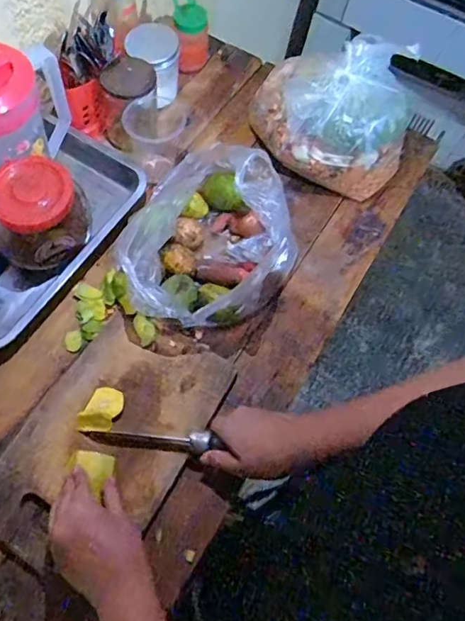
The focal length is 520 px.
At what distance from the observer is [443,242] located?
1831 millimetres

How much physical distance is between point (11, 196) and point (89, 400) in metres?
0.27

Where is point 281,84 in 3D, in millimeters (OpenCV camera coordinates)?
(74, -343, 757)

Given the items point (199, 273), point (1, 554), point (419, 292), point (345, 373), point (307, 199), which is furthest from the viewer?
point (419, 292)

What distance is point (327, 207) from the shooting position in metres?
0.83

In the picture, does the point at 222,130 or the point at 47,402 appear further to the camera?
the point at 222,130

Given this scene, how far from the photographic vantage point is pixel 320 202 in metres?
0.83

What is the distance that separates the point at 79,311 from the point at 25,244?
11.6 cm

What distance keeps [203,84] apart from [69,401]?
0.60 metres

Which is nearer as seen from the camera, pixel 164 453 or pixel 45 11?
pixel 164 453

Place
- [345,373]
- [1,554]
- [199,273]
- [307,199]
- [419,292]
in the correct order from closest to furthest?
[1,554], [199,273], [307,199], [345,373], [419,292]

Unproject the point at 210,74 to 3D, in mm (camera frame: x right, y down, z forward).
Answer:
(-39, -437, 914)

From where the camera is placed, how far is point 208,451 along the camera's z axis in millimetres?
600

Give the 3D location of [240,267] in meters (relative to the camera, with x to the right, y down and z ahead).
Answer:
(0.010, -0.062, 0.724)

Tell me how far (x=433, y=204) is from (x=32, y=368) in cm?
157.8

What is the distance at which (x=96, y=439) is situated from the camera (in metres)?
0.62

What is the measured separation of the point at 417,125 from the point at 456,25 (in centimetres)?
41.6

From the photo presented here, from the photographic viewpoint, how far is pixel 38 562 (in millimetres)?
578

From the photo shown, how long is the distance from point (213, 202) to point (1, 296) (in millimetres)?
336

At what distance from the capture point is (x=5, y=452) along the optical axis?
2.031ft

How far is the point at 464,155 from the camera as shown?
1.81m

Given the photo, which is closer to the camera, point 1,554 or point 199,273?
point 1,554

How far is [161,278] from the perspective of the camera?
70.3 cm
